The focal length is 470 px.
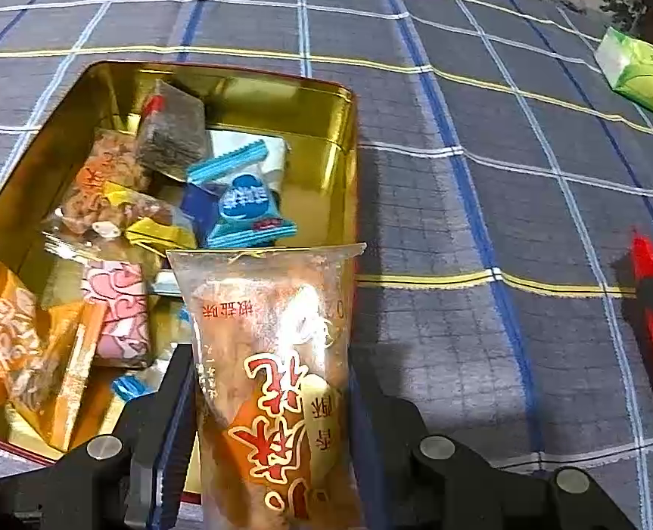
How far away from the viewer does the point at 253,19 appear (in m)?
0.406

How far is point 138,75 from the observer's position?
0.267 metres

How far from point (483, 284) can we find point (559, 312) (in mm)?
58

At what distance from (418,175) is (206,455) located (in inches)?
9.91

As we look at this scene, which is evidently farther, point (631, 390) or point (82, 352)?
point (631, 390)

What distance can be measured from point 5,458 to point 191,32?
1.229ft

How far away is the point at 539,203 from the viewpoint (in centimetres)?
32.2

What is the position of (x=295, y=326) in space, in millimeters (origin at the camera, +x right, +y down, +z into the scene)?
(-7, 14, 107)

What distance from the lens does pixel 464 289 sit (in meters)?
0.266

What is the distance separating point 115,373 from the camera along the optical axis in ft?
0.654

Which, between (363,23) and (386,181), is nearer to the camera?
(386,181)

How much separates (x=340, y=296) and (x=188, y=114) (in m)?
0.203

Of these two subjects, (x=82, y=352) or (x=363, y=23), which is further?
(x=363, y=23)

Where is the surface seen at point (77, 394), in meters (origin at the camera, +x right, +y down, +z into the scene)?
(-0.105, 0.057, 0.175)

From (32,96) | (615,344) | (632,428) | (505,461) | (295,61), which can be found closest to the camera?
(505,461)

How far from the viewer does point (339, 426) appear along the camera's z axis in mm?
102

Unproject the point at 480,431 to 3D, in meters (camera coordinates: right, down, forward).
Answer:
(0.080, 0.084, 0.218)

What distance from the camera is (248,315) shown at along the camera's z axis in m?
0.108

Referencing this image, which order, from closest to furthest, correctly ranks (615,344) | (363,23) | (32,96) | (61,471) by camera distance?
(61,471), (615,344), (32,96), (363,23)

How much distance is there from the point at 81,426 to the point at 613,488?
28.2 cm

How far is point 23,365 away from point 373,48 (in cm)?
38.4

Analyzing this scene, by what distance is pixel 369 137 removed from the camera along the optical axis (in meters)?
0.326

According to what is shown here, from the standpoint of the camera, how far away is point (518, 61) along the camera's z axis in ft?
1.474
